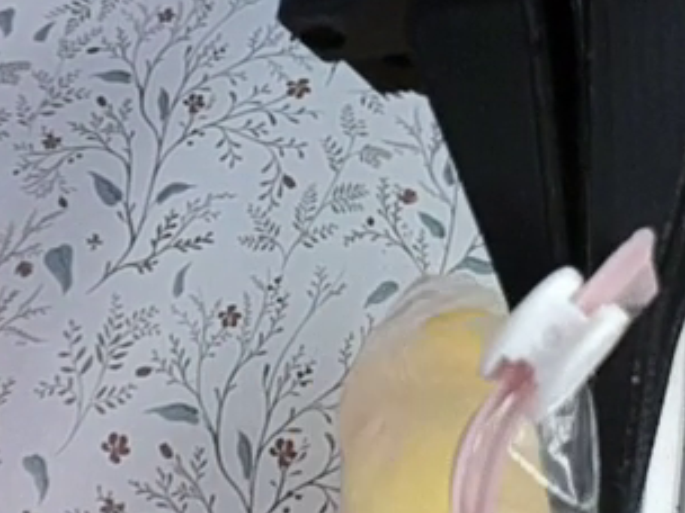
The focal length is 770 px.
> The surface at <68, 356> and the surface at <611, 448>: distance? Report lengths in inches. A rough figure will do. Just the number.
16
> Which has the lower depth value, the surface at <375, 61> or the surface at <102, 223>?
surface at <375, 61>
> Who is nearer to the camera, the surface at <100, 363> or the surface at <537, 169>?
surface at <537, 169>
